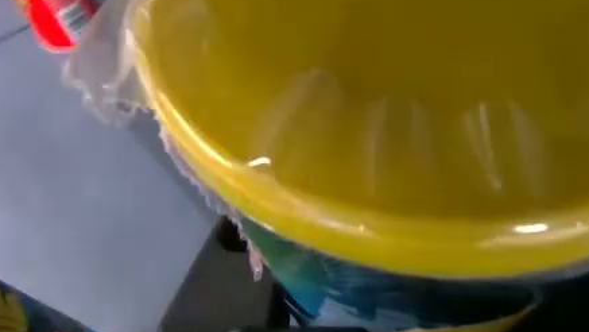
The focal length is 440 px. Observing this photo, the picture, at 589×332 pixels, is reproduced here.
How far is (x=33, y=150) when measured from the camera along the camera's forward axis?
386mm

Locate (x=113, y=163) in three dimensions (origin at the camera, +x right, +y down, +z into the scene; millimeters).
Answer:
(-142, -2, 366)

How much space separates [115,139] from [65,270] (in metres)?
0.113

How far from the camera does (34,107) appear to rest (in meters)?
0.418

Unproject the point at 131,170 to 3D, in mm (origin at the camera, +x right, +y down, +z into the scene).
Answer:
(-126, 3, 360)

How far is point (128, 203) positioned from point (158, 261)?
0.057 m

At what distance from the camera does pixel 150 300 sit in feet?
0.965

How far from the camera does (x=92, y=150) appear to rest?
0.378m

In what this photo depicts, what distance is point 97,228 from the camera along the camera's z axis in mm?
332

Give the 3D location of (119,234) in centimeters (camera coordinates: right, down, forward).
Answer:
(-12.1, 4.7, 32.6)

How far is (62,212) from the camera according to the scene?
34.4 centimetres

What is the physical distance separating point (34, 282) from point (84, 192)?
0.230 ft

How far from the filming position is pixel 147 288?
0.982 ft

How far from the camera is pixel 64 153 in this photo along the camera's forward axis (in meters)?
0.380

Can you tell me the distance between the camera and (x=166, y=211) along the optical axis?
0.333 metres
